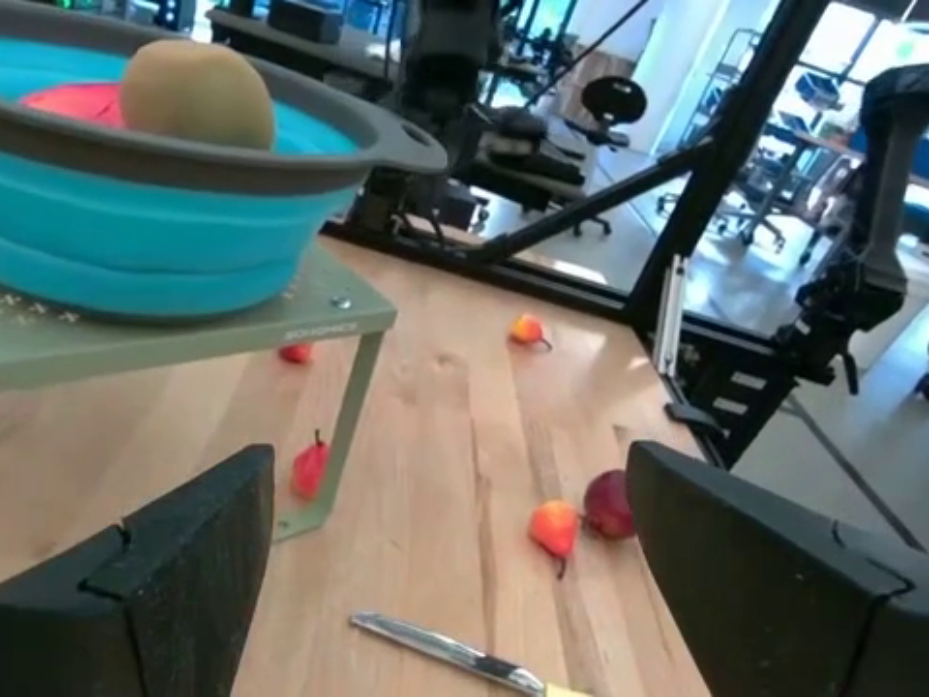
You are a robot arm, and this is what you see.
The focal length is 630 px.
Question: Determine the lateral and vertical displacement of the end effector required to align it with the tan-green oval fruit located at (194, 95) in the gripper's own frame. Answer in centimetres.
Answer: Left 7.7 cm, then up 6.6 cm

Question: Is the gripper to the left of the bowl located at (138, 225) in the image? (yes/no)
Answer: No

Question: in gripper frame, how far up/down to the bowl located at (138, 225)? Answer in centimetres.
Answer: Up 2.7 cm

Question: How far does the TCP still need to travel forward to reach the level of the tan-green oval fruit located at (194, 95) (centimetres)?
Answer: 13.2 cm

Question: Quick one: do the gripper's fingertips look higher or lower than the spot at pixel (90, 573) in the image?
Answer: Higher

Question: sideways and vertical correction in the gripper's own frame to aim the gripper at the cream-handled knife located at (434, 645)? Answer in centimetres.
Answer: Right 1.3 cm, then down 20.0 cm

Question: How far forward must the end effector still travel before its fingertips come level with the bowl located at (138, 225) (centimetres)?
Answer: 9.6 cm

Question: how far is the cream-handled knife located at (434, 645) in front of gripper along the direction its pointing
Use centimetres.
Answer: 16.0 cm

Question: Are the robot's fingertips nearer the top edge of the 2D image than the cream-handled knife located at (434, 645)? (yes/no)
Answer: Yes

